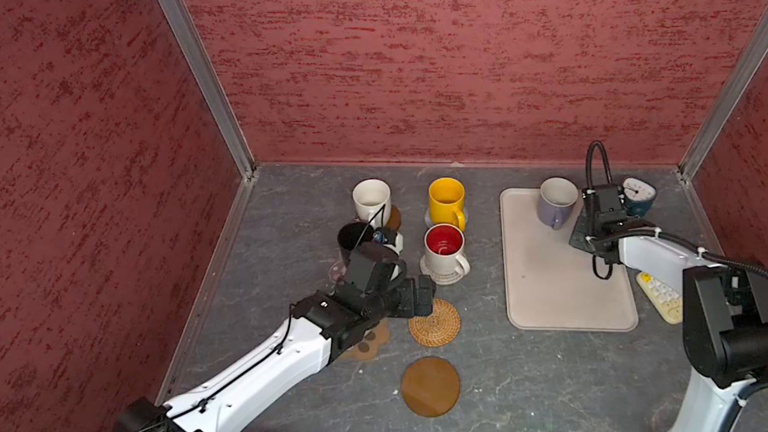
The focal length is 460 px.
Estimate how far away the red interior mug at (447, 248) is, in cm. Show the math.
Edges: (447, 223), (447, 273)
Actual size ≈ 10.9 cm
Apparent size = 273 - 223 = 50 px
Depth = focal length · actual size / apparent size = 460 · 10.9 / 50 = 100.3 cm
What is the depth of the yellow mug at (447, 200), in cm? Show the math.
Edges: (447, 175), (447, 225)
Actual size ≈ 11.8 cm
Apparent size = 225 - 175 = 50 px
Depth = focal length · actual size / apparent size = 460 · 11.8 / 50 = 108.6 cm
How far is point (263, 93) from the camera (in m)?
1.105
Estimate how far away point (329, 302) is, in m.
0.617
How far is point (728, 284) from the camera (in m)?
0.566
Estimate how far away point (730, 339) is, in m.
0.519
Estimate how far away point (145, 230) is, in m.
0.862
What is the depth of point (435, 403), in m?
0.852
